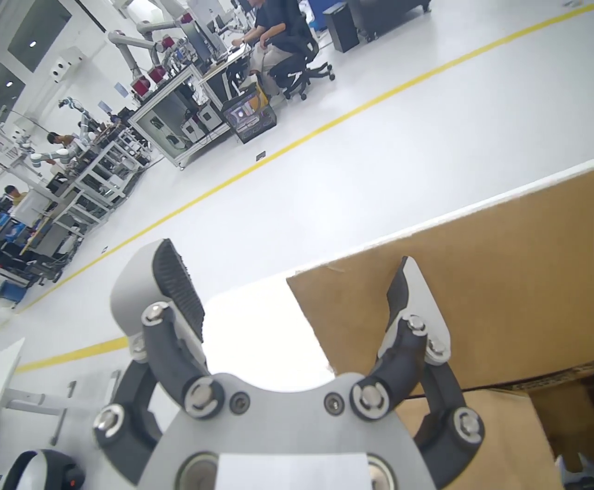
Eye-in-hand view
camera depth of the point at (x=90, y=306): 91.8 in
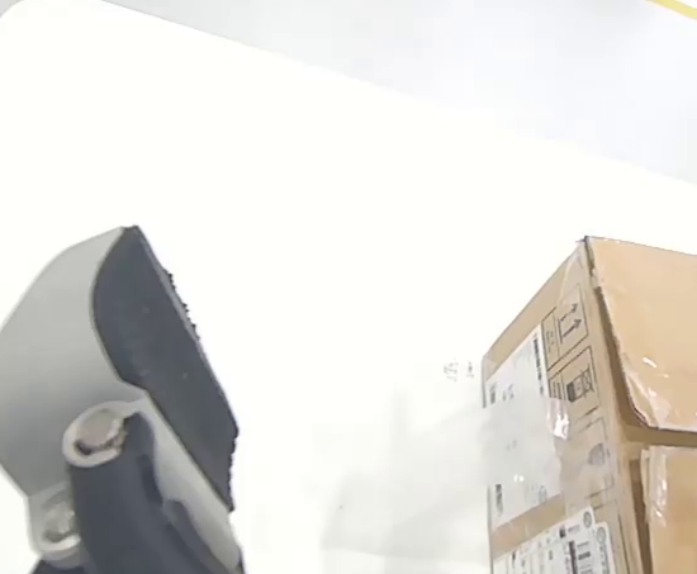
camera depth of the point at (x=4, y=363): 3.8 in
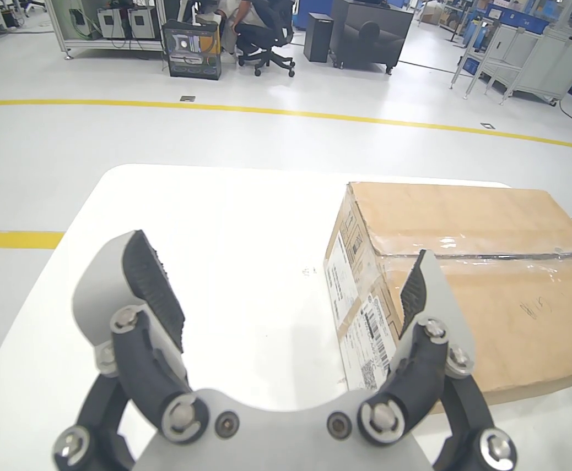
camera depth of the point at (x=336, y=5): 123.0 in
